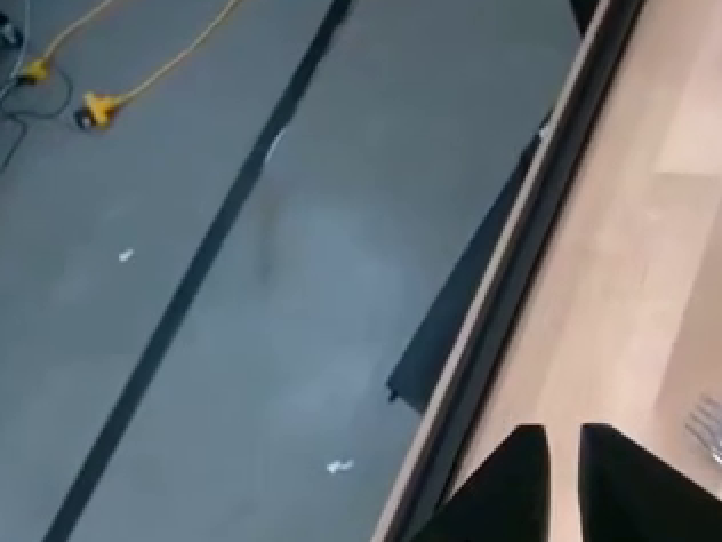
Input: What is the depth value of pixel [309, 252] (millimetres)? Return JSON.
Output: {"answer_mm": 1835}
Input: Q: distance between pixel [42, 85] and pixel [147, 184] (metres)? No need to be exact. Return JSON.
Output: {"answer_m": 0.84}
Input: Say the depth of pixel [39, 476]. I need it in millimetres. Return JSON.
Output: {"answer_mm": 1853}
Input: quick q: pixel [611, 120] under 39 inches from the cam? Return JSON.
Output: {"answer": true}
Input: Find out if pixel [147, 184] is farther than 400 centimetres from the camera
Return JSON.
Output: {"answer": false}
